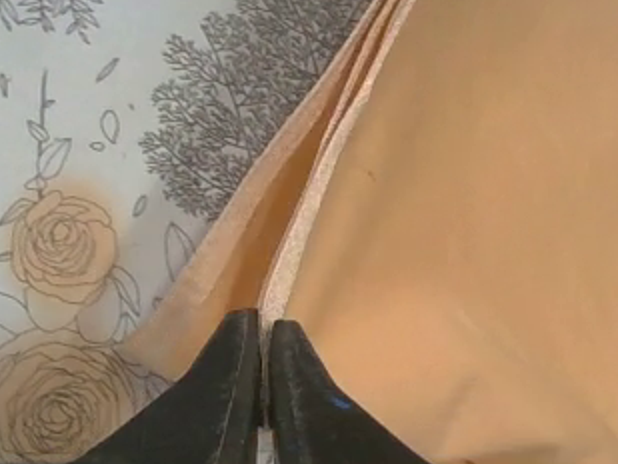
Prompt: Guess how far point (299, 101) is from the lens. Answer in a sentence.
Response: Point (299, 101) appears at a camera distance of 0.226 metres.

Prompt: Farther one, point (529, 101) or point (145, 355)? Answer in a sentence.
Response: Between point (529, 101) and point (145, 355), the greater distance from the camera belongs to point (529, 101).

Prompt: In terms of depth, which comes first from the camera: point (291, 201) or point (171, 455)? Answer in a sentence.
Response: Between point (291, 201) and point (171, 455), the one more in the foreground is point (171, 455).

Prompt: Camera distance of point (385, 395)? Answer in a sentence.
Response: From the look of it, point (385, 395) is 0.220 metres from the camera.

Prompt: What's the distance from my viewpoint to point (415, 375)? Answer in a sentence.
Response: Along the camera's viewing axis, point (415, 375) is 0.226 metres out.

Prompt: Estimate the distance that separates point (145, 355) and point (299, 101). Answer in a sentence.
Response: Point (145, 355) and point (299, 101) sit about 0.084 metres from each other.

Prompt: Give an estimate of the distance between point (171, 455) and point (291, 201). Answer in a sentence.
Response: The real-world distance between point (171, 455) and point (291, 201) is approximately 0.138 metres.

